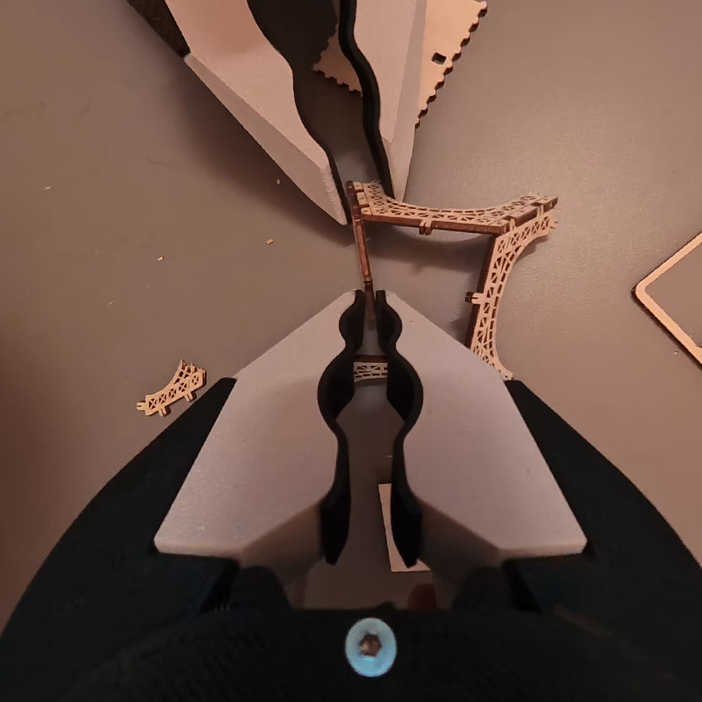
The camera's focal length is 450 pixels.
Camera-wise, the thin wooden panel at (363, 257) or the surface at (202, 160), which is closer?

The thin wooden panel at (363, 257)

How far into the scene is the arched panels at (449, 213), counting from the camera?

134 mm

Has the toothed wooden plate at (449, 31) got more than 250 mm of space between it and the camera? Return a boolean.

False

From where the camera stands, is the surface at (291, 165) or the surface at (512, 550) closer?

The surface at (512, 550)

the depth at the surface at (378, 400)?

168 mm

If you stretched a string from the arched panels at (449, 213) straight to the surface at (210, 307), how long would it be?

103 mm

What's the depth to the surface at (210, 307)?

184 mm

